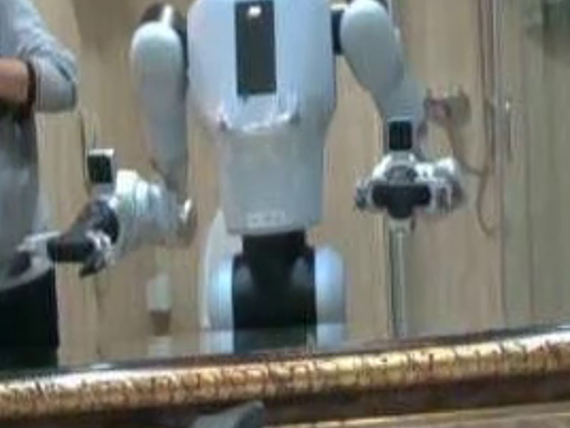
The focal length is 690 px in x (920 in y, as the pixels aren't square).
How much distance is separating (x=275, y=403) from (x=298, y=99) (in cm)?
70.8

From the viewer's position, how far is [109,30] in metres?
2.602

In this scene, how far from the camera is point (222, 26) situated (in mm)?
1248

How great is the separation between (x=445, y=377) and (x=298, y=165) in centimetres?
72.3

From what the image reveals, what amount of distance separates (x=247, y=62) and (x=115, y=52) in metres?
1.518

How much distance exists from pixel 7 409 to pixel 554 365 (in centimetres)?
44.6

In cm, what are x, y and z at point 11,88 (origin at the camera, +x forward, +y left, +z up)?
(156.4, 57.1, 20.1)

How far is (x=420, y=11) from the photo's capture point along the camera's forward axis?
108.83 inches

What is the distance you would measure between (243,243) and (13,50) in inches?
29.19

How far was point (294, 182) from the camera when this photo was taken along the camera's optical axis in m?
1.238

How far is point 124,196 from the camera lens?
1.163 meters

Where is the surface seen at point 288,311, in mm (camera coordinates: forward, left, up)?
(1261, -11, -133)

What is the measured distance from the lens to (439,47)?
9.056 feet

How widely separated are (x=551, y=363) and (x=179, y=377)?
30.1 cm

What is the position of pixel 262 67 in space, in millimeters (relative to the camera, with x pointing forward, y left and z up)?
(1228, 34, 194)

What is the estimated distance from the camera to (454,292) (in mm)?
2796

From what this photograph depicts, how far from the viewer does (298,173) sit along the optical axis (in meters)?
1.241

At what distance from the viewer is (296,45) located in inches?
48.48
